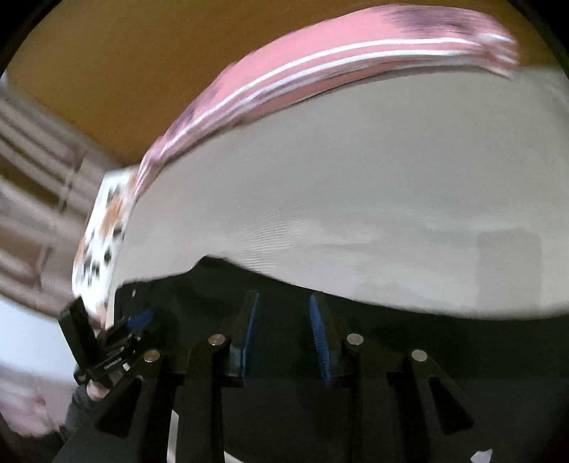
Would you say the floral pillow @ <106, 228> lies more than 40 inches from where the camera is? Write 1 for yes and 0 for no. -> 0
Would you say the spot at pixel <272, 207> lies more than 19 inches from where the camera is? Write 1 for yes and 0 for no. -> 0
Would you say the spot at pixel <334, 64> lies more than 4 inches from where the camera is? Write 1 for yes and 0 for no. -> 1
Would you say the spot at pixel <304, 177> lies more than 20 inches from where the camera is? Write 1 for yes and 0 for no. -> 0
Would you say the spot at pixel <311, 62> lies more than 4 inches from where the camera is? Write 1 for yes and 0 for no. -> 1
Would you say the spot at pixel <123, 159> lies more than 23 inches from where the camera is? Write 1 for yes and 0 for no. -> 1
